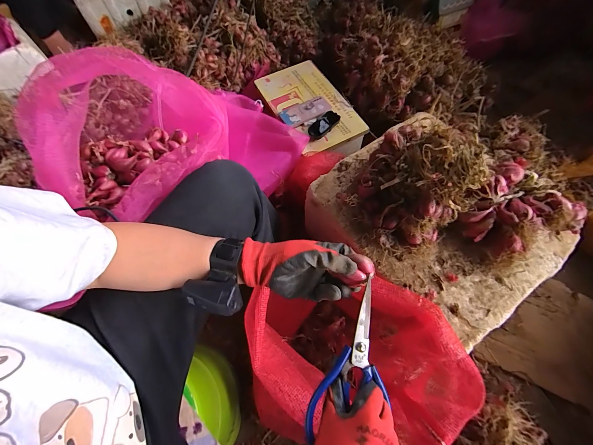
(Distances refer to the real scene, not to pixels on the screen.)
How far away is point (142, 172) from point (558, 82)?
2.11m

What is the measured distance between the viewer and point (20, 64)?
976mm

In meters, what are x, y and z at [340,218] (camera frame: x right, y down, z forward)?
(0.096, -0.008, 0.568)

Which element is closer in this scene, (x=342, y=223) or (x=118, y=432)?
(x=118, y=432)

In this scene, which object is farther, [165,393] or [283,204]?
[283,204]

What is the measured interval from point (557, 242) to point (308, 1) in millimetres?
1395

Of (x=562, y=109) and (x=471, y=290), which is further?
(x=562, y=109)

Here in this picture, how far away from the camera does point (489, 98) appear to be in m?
1.02

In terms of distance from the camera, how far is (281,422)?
22.02 inches

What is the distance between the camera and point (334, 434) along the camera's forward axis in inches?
10.52

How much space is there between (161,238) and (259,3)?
4.007 ft

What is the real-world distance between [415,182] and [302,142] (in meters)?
0.42

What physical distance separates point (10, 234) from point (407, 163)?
1.771 feet

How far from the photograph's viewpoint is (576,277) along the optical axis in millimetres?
814

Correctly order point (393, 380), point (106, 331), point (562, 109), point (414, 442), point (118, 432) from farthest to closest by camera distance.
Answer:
point (562, 109)
point (393, 380)
point (414, 442)
point (106, 331)
point (118, 432)

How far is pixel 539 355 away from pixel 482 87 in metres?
0.96

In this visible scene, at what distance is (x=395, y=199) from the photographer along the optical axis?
50.9 cm

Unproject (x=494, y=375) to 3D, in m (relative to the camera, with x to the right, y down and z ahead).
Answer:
(0.537, 0.415, 0.708)

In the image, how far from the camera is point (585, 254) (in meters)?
0.83

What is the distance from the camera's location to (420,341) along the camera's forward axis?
443 millimetres

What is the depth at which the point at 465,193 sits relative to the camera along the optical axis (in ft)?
1.62

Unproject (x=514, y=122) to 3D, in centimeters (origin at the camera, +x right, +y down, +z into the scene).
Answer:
(65.2, -29.8, 78.0)

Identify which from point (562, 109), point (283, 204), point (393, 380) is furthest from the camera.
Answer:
point (562, 109)
